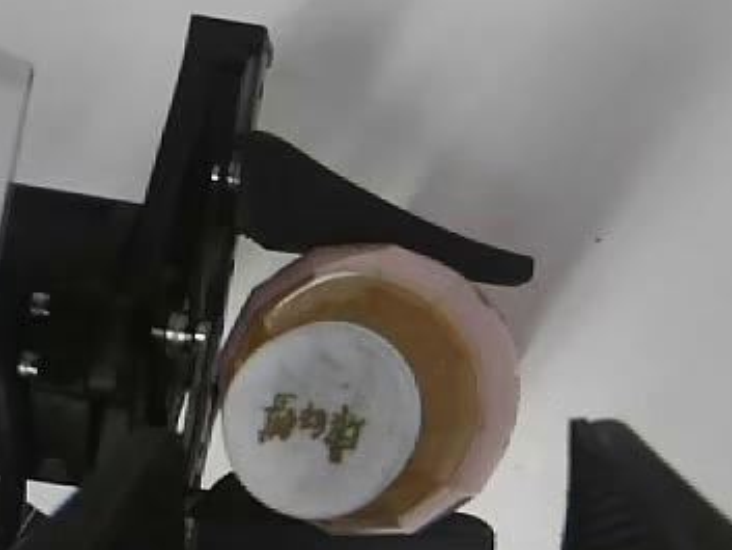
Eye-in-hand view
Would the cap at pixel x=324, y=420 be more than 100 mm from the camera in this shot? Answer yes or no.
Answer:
yes
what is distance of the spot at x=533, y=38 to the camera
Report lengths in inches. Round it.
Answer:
14
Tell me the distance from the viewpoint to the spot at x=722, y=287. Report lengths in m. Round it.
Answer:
0.36
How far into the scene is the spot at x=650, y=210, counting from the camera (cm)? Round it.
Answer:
36
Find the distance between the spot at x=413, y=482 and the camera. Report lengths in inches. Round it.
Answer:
8
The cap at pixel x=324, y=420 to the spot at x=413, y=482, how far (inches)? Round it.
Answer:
2
